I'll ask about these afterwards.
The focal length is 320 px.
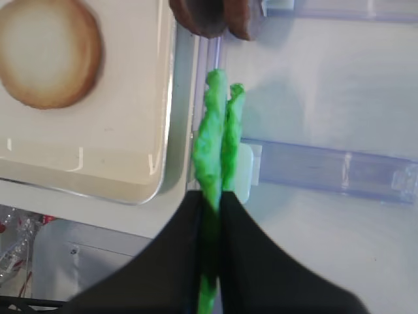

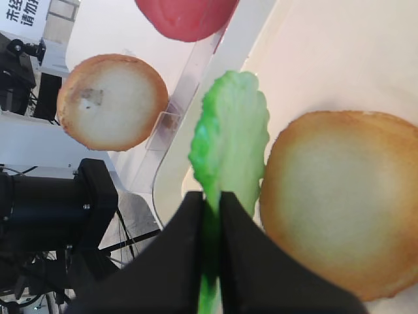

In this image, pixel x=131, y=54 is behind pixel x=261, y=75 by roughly 17.4cm.
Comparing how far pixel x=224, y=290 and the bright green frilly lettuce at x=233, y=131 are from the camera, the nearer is pixel x=224, y=290.
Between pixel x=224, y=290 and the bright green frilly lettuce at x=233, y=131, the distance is 6.0cm.
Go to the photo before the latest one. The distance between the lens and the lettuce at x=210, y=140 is 11.9cm.
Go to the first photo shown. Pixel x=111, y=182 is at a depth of 28.3cm.
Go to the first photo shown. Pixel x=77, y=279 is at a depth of 60.2cm.
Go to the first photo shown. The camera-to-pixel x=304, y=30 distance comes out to 23.1cm.
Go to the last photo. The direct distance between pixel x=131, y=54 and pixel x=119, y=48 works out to 4.6cm.
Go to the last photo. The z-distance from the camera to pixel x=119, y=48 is 44.0cm.
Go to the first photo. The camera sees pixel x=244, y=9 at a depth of 16.2cm.
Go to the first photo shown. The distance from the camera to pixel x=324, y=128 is 23.8cm.
